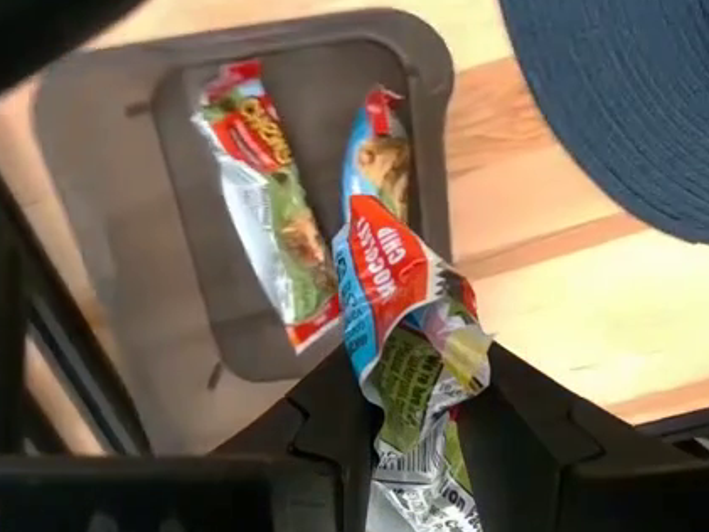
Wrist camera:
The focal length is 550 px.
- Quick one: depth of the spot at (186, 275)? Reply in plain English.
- Relative to the camera, the spot at (186, 275) sits at a depth of 0.293 m.
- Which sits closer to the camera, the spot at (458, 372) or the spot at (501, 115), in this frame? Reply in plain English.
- Comparing how far the spot at (458, 372) and the spot at (501, 115) are from the camera, the nearer is the spot at (458, 372).
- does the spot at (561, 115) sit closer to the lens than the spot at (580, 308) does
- yes
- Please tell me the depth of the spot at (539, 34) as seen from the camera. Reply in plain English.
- From the viewpoint of this photo, the spot at (539, 34) is 0.236 m away.
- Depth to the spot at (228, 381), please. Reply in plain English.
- The scene depth at the spot at (228, 381) is 0.320 m.
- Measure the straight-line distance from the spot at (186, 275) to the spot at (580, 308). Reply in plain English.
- The spot at (186, 275) and the spot at (580, 308) sit about 0.214 m from each other.
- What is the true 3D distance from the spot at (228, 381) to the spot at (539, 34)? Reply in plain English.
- The distance from the spot at (228, 381) to the spot at (539, 34) is 0.244 m.
